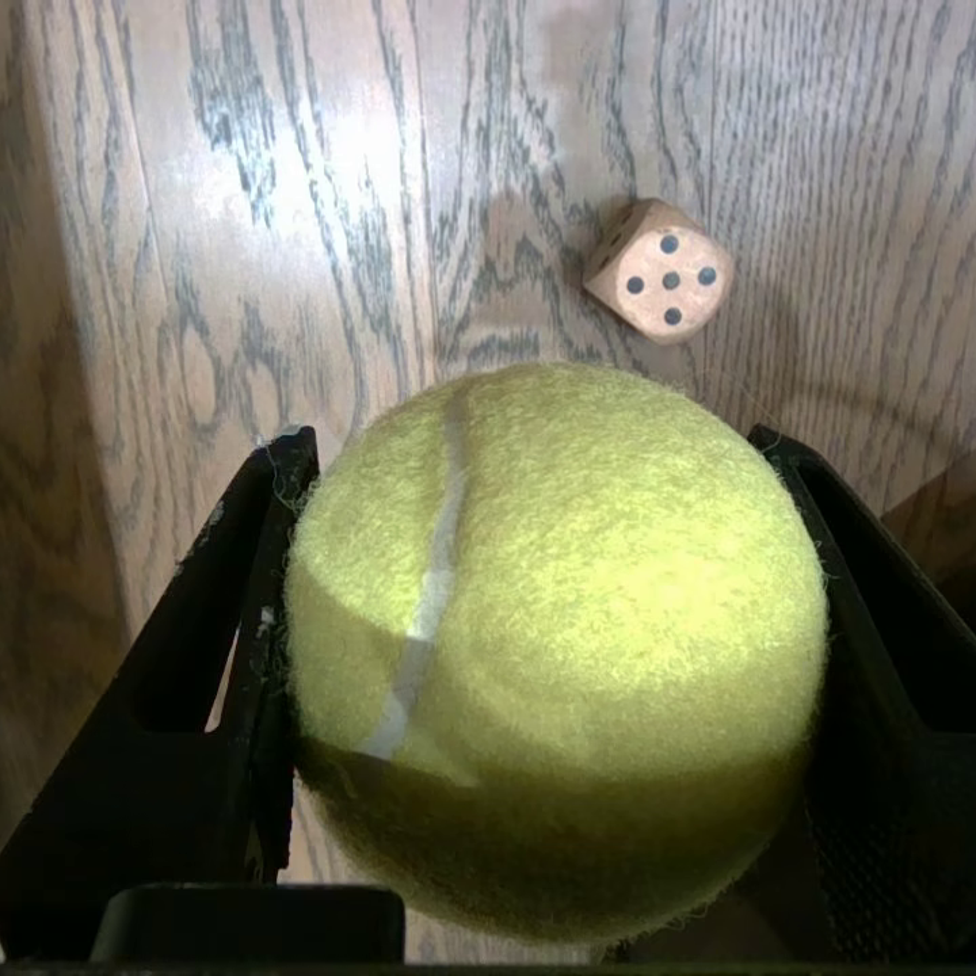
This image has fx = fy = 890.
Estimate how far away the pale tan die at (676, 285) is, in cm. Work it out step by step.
Real size ≈ 5.6 cm
Endpoints: (611, 232), (713, 315)
Size in the image = √((713 − 611)² + (315 − 232)²) = 132 px
Depth = focal length × real size ÷ size in the image = 890 × 5.6 ÷ 132 = 37.8 cm
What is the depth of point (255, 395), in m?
0.440
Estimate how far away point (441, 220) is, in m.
0.408
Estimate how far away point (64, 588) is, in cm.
48.5
